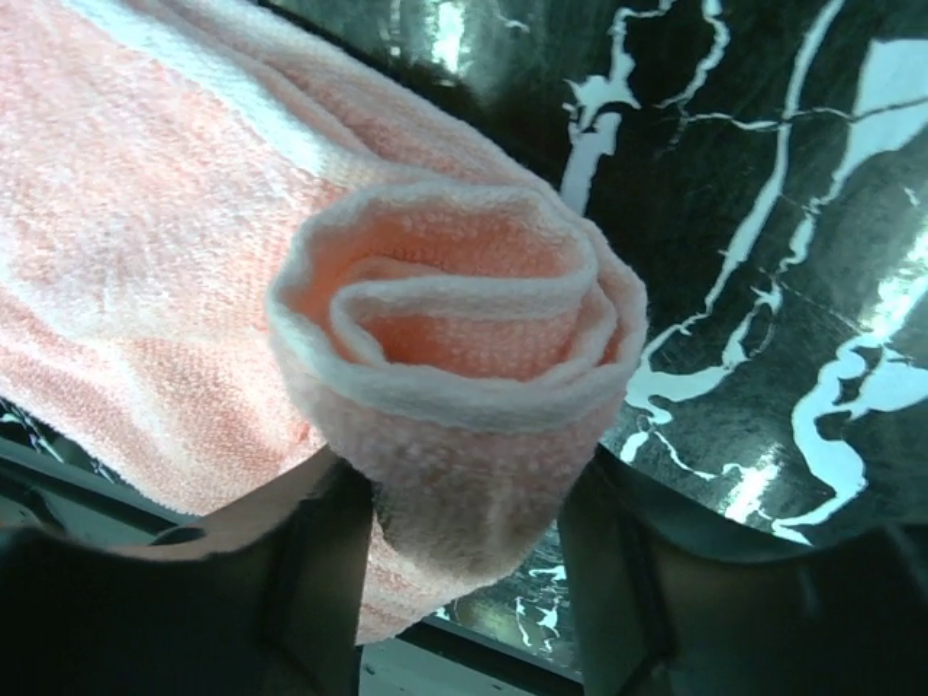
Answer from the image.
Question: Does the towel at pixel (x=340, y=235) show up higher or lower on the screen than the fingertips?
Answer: higher

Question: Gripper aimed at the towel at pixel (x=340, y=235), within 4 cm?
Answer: nope

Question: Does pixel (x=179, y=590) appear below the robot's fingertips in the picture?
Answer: yep

